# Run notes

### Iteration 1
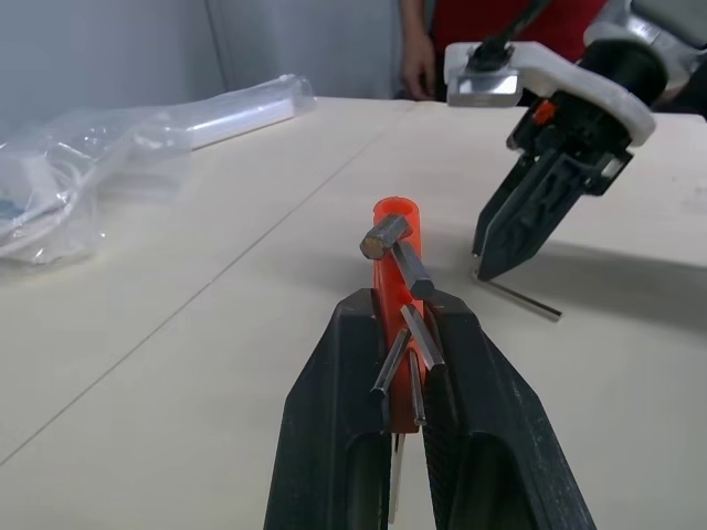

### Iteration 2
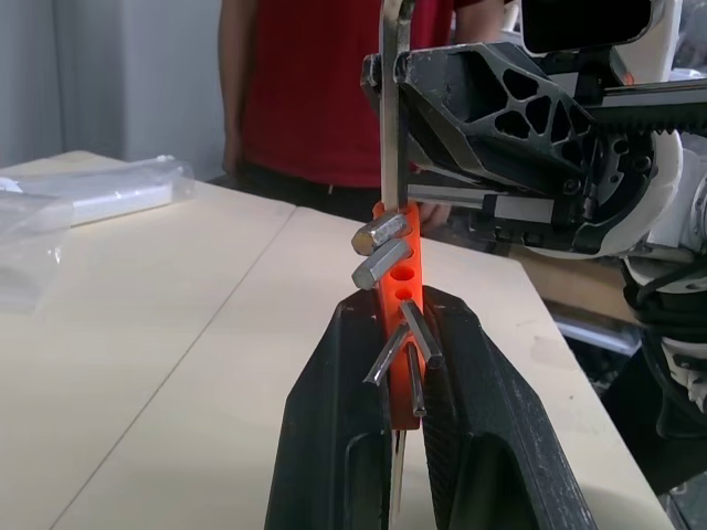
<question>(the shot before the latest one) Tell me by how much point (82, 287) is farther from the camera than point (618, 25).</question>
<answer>Point (82, 287) sits 115 mm further back.</answer>
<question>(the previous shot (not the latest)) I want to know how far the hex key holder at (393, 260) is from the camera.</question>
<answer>The hex key holder at (393, 260) sits about 87 mm away.</answer>
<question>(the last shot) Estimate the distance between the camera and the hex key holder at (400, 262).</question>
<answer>It's 83 mm away.</answer>
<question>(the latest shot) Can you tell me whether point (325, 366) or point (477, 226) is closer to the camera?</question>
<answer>Point (325, 366), it seems.</answer>
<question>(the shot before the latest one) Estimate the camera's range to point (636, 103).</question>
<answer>Approximately 212 mm.</answer>
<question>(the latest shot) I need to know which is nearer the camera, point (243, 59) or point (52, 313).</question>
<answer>Pretty sure it's point (52, 313).</answer>
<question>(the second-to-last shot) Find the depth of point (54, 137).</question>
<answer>Maybe 385 mm.</answer>
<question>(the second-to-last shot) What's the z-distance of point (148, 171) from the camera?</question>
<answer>About 520 mm from the camera.</answer>
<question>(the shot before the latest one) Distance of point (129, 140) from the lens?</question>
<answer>Its depth is about 428 mm.</answer>
